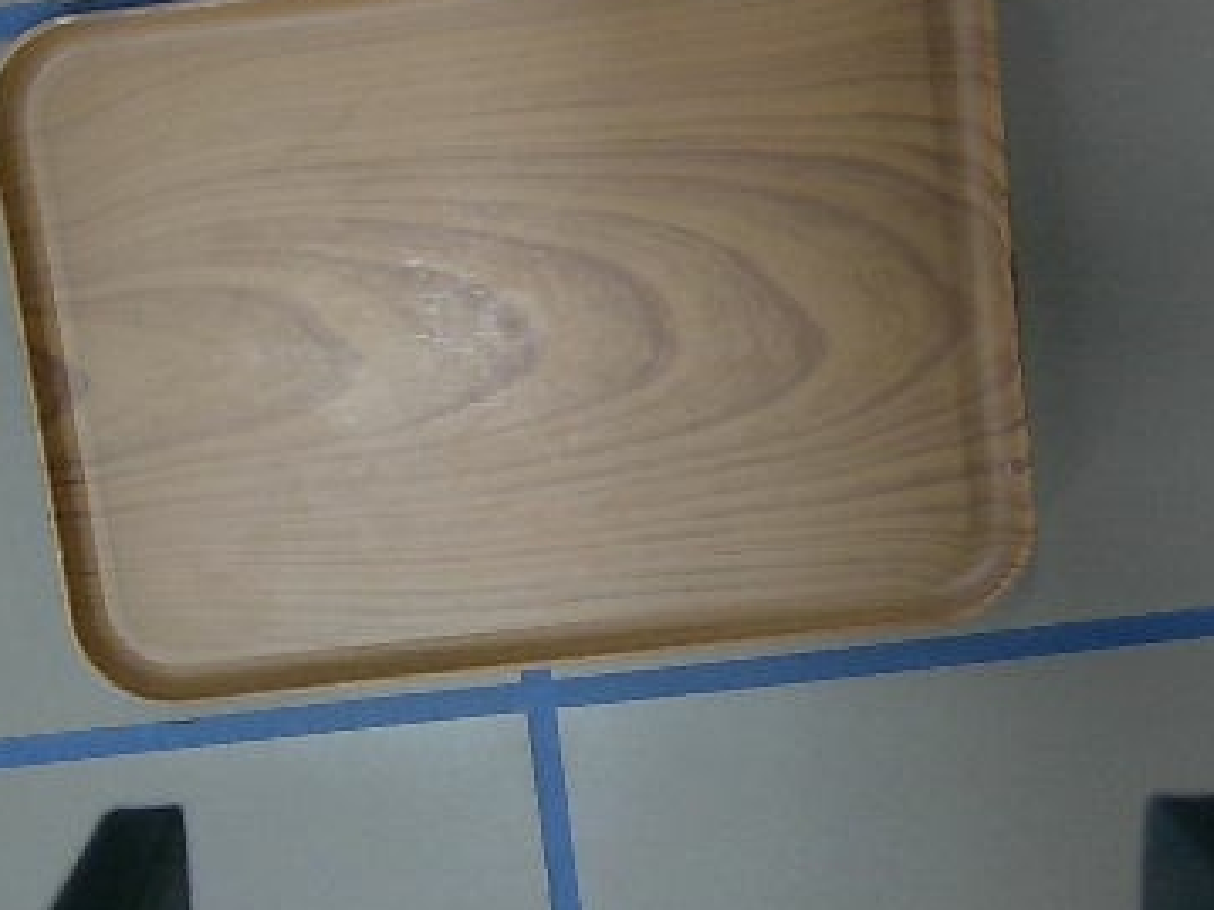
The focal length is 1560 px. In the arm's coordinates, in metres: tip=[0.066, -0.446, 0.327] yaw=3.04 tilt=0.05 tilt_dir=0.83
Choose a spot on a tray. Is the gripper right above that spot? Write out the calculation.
Tray: pixel (535, 309)
Going straight down, the gripper lands at: (606, 304)
Error right in the picture ≈ -0.022 m
Error up in the picture ≈ -0.001 m
Picture right, in the arm's axes = (cos(yaw), sin(yaw)) = (cos(3.04), sin(3.04)) = (-0.995, 0.101)
Picture up, in the arm's axes = (-sin(yaw), cos(yaw)) = (-0.101, -0.995)
Move = error right × picture right + error up × picture up = -0.022 × (-0.995, 0.101) + (-0.001) × (-0.101, -0.995) = (0.022, -0.001) m
Goal = tip + move = (0.066, -0.446) + (0.022, -0.001) = (0.088, -0.447) m
Length of the move = √(0.022² + (-0.001)²) = 0.022 m
Lined up (within 0.02 m)? 0.022 ≥ 0.02, so no
